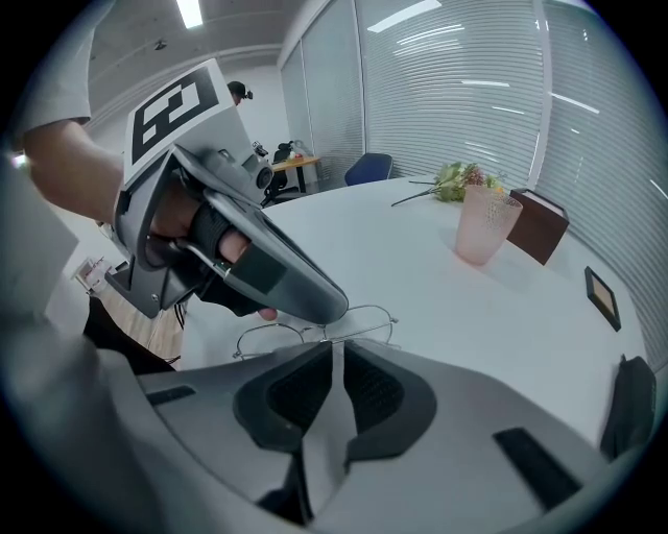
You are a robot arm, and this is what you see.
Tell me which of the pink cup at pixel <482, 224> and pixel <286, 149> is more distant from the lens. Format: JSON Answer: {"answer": "pixel <286, 149>"}
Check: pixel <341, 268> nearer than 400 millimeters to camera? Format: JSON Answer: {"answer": true}
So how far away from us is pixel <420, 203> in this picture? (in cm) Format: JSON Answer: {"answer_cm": 37}
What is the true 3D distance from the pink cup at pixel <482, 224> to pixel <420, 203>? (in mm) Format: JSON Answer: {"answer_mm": 245}
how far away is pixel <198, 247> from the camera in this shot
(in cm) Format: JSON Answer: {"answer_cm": 7}
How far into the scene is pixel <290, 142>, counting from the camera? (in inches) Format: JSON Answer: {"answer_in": 89}
